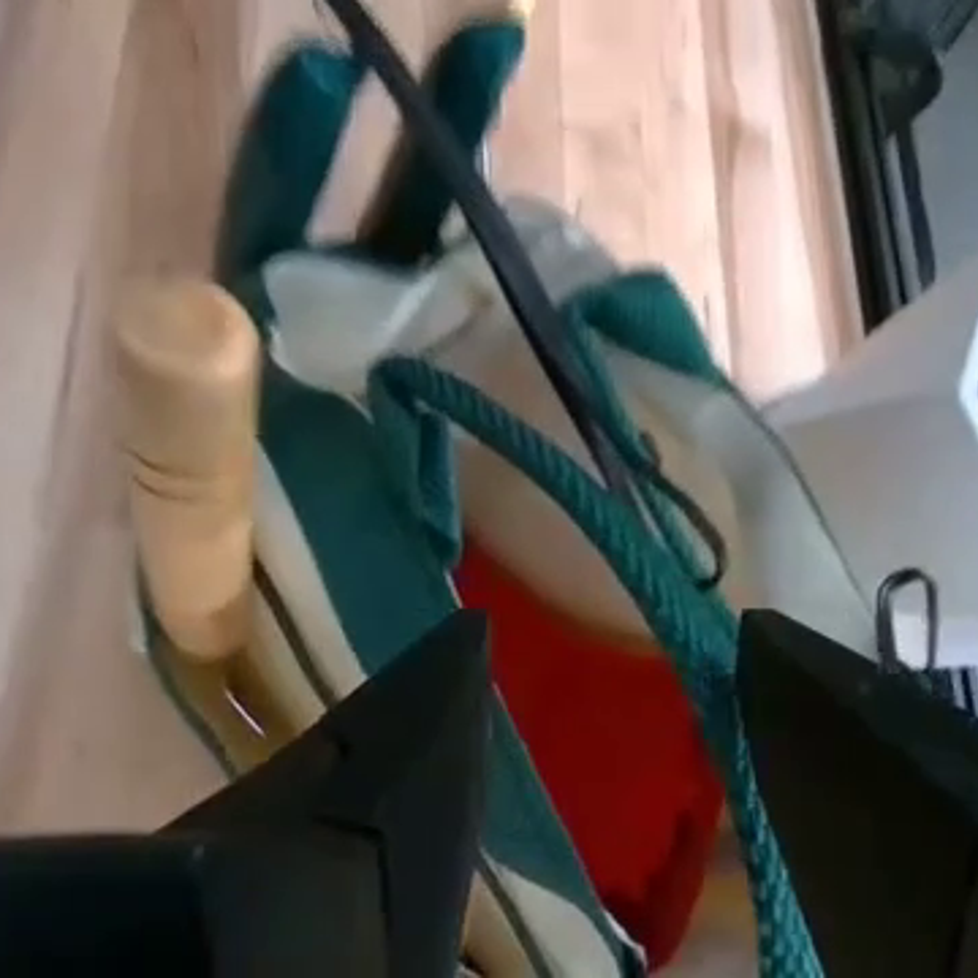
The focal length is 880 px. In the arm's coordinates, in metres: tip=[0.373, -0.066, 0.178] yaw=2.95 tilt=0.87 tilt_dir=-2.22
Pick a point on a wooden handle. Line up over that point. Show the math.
Wooden handle: pixel (183, 327)
Where the gripper would land: (292, 766)
Gap right in the image ≈ -0.057 m
Gap up in the image ≈ 0.032 m
Image right, in the arm's axes = (cos(yaw), sin(yaw)) = (cos(2.95), sin(2.95)) = (-0.982, 0.190)
Image up, in the arm's axes = (-sin(yaw), cos(yaw)) = (-0.190, -0.982)
Move = gap right * image right + gap up * image up = -0.057 * (-0.982, 0.190) + 0.032 * (-0.190, -0.982) = (0.050, -0.042) m
New position = tip + move = (0.373, -0.066) + (0.050, -0.042) = (0.423, -0.108) m
Length of the move = sqrt(0.050^2 + (-0.042)^2) = 0.065 m
Already lined up (within 0.02 m)? 0.065 >= 0.02, so no
